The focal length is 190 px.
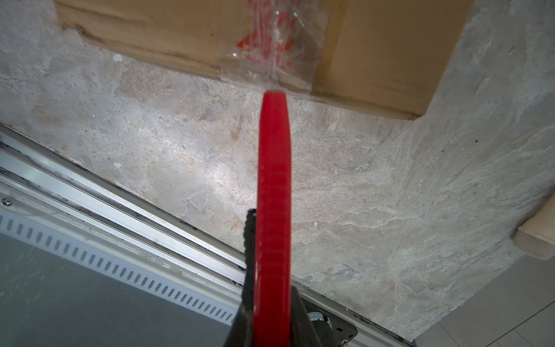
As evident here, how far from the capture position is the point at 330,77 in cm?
10.4

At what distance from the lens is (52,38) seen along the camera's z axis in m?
0.190

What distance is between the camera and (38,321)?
31.3cm

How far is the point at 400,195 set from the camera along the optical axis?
0.291m

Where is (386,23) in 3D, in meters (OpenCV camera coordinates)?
(0.060, -0.077, 0.098)

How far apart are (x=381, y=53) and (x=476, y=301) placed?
572 mm

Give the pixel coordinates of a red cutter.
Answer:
[275, 180]

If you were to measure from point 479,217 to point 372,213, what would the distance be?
0.188 metres

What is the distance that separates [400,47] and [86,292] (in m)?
0.459

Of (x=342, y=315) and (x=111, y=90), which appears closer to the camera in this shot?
(x=111, y=90)

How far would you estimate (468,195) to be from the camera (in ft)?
0.987

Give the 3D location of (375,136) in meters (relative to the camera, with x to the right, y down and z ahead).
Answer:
(0.141, -0.063, 0.254)

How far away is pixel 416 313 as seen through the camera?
0.401 metres

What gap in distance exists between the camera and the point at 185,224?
0.938 feet

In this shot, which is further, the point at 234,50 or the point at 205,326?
the point at 205,326

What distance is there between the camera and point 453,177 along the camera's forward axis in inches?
11.31

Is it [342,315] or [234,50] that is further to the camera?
[342,315]

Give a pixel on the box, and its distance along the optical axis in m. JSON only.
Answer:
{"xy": [270, 44], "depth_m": 0.095}

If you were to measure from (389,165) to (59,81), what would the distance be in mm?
400
